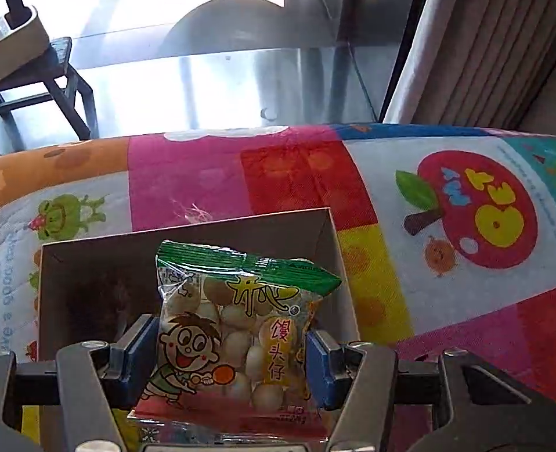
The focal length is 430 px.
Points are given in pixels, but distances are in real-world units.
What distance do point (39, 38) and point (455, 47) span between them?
87.1 cm

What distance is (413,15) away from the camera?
734 millimetres

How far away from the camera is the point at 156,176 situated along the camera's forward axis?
370mm

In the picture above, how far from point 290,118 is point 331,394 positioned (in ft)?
3.508

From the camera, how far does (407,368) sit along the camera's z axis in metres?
0.093

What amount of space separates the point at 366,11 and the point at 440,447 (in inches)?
44.47

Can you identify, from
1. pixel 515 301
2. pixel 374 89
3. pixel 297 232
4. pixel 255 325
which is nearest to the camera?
pixel 255 325

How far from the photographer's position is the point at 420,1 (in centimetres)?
69.5

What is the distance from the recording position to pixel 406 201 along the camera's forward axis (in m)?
0.367

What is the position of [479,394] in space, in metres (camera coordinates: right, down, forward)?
(0.044, 0.035, 0.080)

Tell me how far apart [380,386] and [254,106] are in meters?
1.111

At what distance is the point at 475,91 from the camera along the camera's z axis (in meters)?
0.771

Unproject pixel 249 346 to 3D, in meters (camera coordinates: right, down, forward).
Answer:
(-0.008, 0.036, 0.127)

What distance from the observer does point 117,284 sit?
0.287 m

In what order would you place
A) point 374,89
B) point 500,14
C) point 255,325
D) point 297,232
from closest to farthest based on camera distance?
point 255,325, point 297,232, point 500,14, point 374,89

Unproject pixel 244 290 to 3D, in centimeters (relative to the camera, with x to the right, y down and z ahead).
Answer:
(-1.0, 2.0, 13.2)

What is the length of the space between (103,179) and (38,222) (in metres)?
0.072

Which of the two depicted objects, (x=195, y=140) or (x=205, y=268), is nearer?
(x=205, y=268)

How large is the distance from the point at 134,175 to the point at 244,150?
102mm

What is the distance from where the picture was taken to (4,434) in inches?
2.03

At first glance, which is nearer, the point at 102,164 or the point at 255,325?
the point at 255,325

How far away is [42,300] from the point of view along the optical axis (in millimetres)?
246
